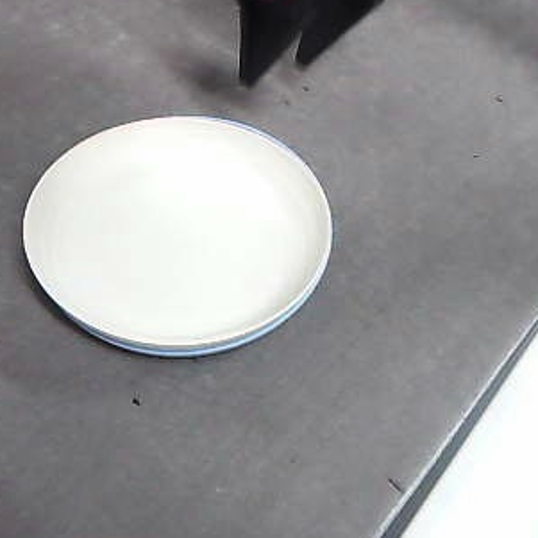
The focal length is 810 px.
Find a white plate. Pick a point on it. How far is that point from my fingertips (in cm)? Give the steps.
Where the fingertips would meet: at (293, 344), depth ~ 12.3 cm
White plate: at (176, 231), depth ~ 57.1 cm
Forward = object depth - fingertip depth = 57.1 - 12.3 = 44.8 cm
Right of the fingertips ~ -7.9 cm
Down from the fingertips ~ 2.8 cm
Straight-line distance = sqrt(forward**2 + right**2 + down**2) = sqrt(44.8**2 + (-7.9)**2 + 2.8**2) = 45.6 cm
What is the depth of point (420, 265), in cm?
56.9
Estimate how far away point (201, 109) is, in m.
0.66
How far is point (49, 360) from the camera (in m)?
0.50
